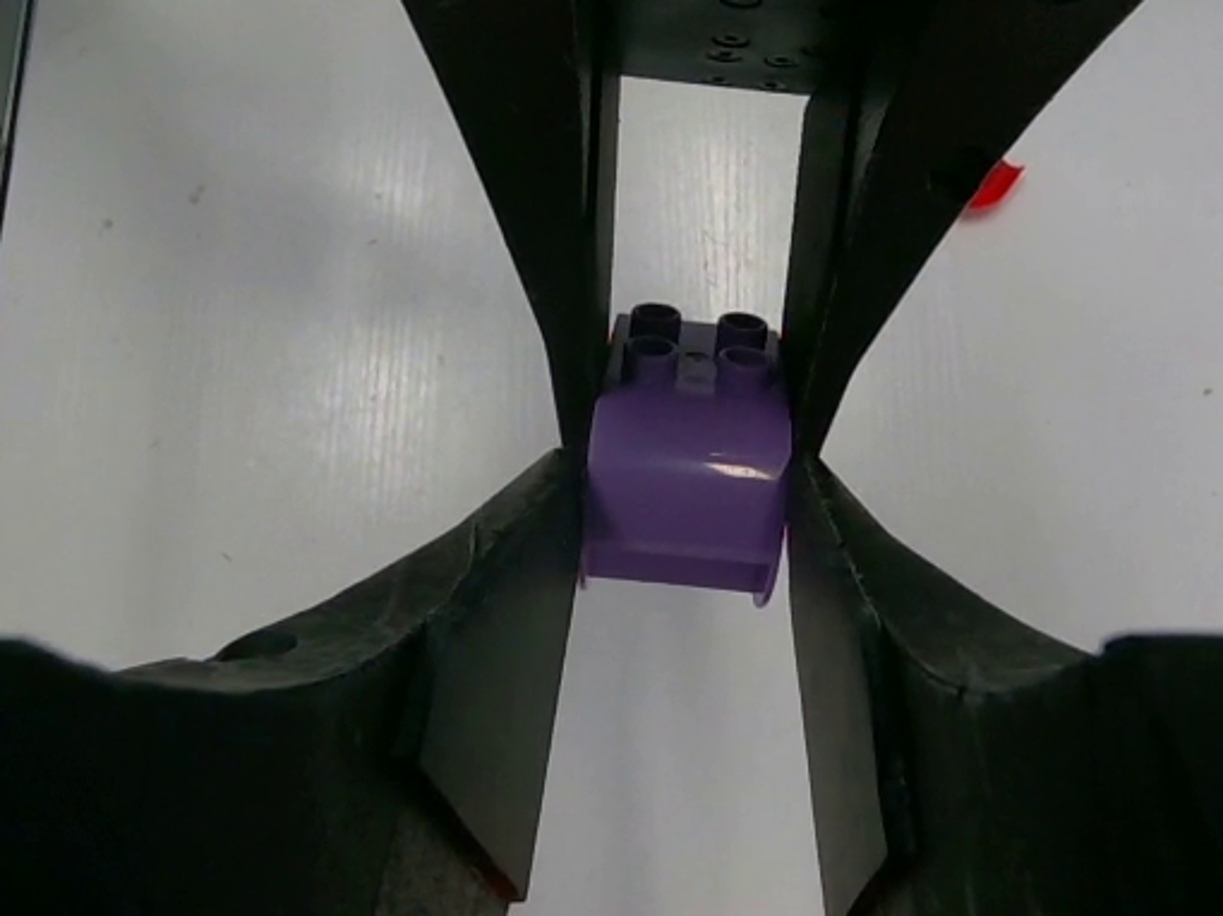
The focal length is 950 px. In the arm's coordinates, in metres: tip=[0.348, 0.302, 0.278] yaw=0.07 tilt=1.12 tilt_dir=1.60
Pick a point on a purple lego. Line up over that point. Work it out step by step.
Purple lego: at (691, 483)
Going straight down, the gripper lands at: (681, 473)
Gap right in the image ≈ 0.001 m
Gap up in the image ≈ -0.001 m
Image right, in the arm's axes = (cos(yaw), sin(yaw)) = (cos(0.07), sin(0.07)) = (0.998, 0.070)
Image up, in the arm's axes = (-sin(yaw), cos(yaw)) = (-0.070, 0.998)
Move = gap right × image right + gap up × image up = 0.001 × (0.998, 0.070) + (-0.001) × (-0.070, 0.998) = (0.001, -0.001) m
New position = tip + move = (0.348, 0.302) + (0.001, -0.001) = (0.349, 0.301) m
Length of the move = √(0.001² + (-0.001)²) = 0.001 m
Lined up already (within 0.02 m)? 0.001 < 0.02, so yes
